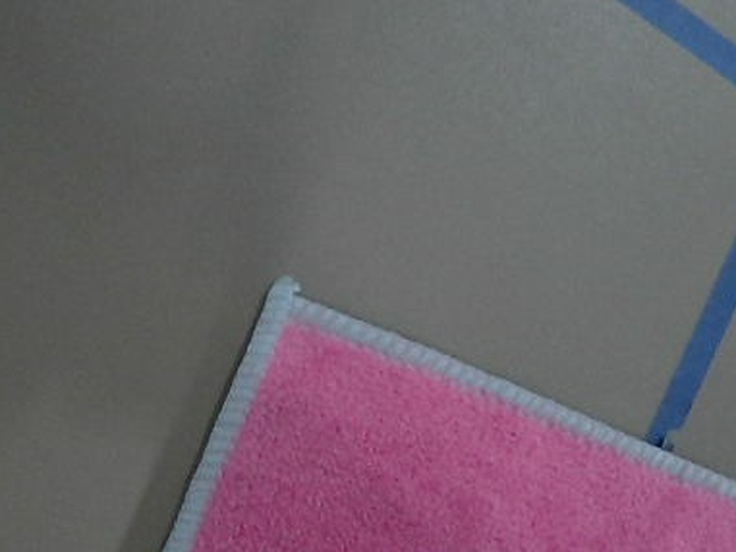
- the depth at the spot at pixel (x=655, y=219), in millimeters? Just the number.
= 256
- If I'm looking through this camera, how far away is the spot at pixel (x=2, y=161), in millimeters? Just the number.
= 203
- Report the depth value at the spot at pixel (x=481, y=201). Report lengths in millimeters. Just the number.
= 239
